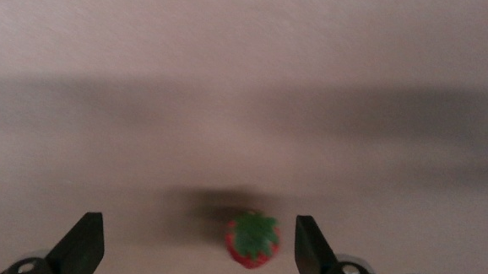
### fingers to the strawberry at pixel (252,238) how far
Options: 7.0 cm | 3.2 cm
3.2 cm

